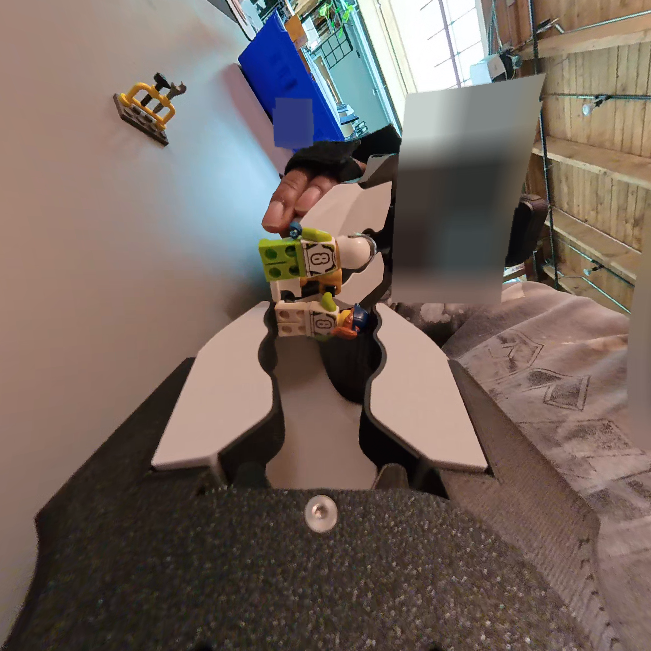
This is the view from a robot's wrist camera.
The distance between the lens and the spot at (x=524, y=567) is 0.04 meters.
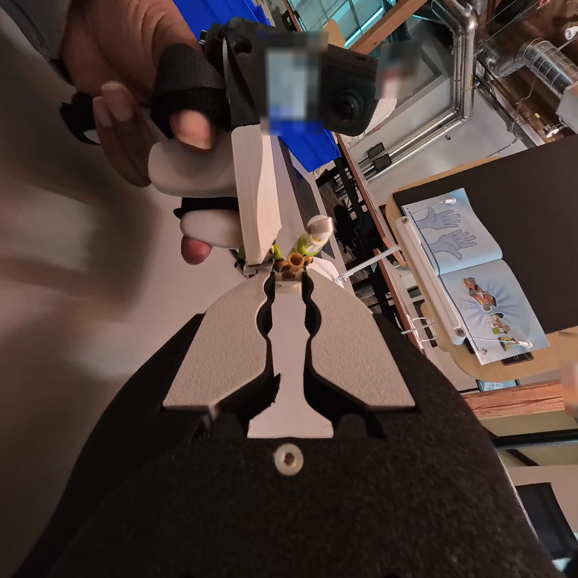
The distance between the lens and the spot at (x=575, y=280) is 0.35 meters.
